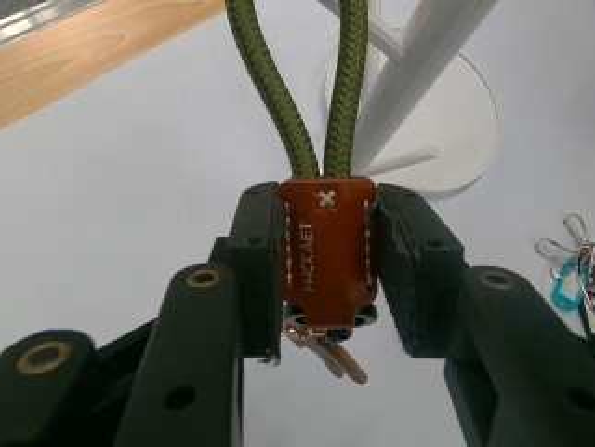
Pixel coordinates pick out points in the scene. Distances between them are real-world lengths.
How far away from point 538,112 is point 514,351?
424mm

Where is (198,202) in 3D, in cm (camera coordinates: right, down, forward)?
(-7.6, -1.6, 31.0)

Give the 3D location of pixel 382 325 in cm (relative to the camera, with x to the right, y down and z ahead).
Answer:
(6.5, 7.8, 30.9)

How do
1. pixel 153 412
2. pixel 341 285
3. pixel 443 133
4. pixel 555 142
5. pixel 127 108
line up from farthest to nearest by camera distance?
pixel 555 142 > pixel 443 133 > pixel 127 108 > pixel 341 285 > pixel 153 412

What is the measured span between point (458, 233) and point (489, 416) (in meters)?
0.299

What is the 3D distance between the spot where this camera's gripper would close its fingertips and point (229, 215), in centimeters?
21.3

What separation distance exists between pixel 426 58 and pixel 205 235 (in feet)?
0.677

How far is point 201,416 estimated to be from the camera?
4.8cm

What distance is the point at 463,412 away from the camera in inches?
2.81

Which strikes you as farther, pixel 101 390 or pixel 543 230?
pixel 543 230

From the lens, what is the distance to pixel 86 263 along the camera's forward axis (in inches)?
11.13

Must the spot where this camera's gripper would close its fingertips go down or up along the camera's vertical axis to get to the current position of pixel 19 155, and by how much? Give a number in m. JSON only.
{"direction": "up", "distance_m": 0.045}

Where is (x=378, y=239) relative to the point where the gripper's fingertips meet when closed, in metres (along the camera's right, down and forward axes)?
(0.014, 0.009, -0.006)

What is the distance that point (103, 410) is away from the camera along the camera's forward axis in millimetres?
61

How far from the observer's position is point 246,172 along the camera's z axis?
1.065 ft

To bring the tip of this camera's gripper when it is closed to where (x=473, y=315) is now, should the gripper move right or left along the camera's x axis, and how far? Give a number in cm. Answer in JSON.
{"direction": "right", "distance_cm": 2.4}

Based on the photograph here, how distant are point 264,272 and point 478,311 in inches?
1.50

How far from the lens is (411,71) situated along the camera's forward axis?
6.16 inches

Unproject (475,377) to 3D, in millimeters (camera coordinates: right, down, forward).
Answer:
(31, 27, 71)

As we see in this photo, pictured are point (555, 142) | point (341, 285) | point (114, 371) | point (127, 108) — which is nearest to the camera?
point (114, 371)

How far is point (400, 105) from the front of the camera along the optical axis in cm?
17.2

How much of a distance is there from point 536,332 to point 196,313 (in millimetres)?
53

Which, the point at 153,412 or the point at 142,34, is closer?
the point at 153,412

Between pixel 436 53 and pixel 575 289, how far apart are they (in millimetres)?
297

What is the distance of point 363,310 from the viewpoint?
4.00 inches

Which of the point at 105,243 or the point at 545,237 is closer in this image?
the point at 105,243

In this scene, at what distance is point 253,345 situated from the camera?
0.262 ft
